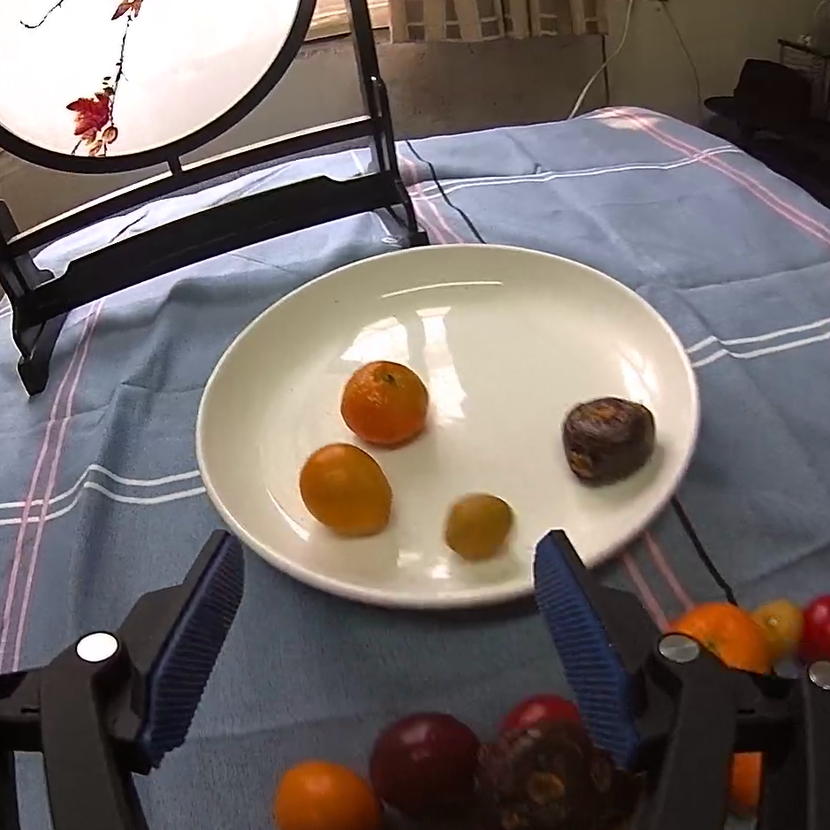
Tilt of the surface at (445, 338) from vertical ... 86°
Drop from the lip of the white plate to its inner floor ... 3.0 cm
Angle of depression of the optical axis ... 45°
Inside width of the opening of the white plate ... 24.6 cm
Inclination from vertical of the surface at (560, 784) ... 81°
